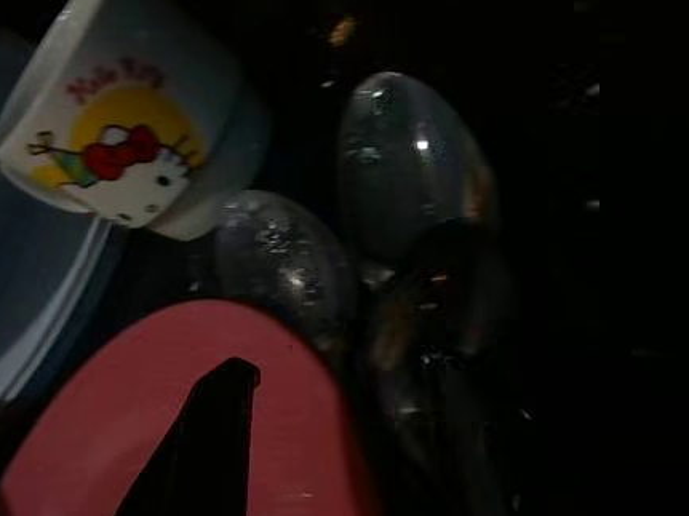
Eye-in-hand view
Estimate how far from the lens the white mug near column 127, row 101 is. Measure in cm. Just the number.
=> 20.8
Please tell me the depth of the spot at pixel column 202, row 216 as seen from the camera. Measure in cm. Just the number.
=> 24.6
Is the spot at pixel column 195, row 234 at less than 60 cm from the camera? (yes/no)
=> yes
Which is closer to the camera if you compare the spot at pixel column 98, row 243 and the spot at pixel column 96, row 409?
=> spot at pixel column 96, row 409
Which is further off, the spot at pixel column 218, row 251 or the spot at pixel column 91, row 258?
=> spot at pixel column 91, row 258
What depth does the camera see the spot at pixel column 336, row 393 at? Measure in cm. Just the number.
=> 13.8
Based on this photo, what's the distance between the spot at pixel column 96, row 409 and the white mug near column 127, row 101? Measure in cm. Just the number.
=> 10.8
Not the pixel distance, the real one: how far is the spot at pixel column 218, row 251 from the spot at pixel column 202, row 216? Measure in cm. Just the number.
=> 5.5
